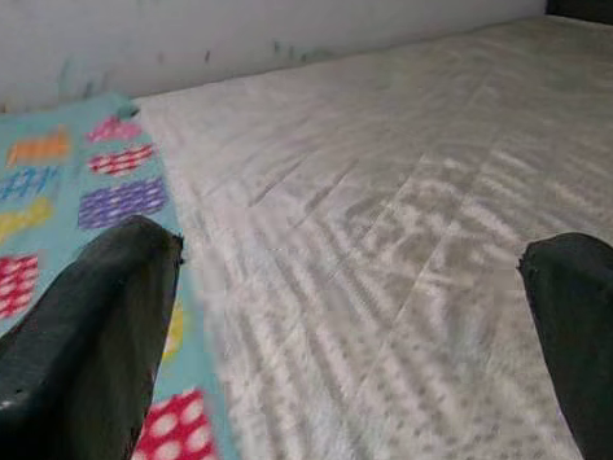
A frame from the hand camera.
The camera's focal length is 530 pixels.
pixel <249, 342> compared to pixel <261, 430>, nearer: Pixel <261, 430>
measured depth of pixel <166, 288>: 9.4 cm
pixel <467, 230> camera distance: 64.5 cm
